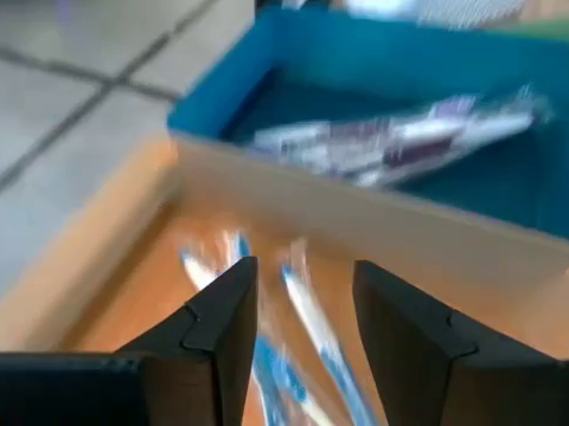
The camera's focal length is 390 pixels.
- Need the farther of point column 149, row 182 and point column 377, row 271 from the camera. Use a full sentence.
- As for point column 149, row 182 and point column 377, row 271, the farther away is point column 149, row 182.
- Pick the nearer of point column 552, row 282 and point column 200, row 98. Use a full sentence.
- The nearer to the camera, of point column 552, row 282 and point column 200, row 98, is point column 552, row 282.
- From this vantage point, how far off is point column 403, row 91? Use a full sentence.
- Looking through the camera, point column 403, row 91 is about 0.344 meters away.
